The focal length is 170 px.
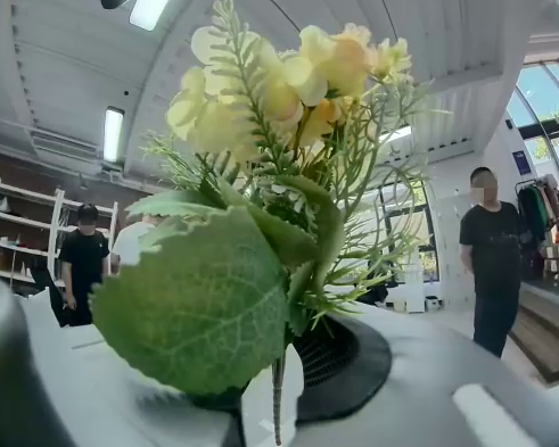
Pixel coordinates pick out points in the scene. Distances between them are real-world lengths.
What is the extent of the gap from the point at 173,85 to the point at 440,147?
13.975ft

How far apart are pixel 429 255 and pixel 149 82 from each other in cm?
475.3

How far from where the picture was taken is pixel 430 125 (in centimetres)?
180.8

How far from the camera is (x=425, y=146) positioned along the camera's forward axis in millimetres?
2329

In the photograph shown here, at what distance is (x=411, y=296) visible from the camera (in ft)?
7.498

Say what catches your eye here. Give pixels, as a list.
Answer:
- thin stem [277,397]
- big leaf [192,307]

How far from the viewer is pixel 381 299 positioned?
2328 mm

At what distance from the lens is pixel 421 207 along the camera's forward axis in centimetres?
279.5

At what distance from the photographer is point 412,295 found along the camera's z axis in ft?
7.467

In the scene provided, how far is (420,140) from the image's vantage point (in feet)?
7.193

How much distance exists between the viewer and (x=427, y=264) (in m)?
2.687

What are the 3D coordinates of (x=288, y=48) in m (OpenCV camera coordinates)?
(0.071, -1.490, 1.037)

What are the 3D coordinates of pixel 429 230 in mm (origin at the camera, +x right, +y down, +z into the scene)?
(2887, 199, 2685)
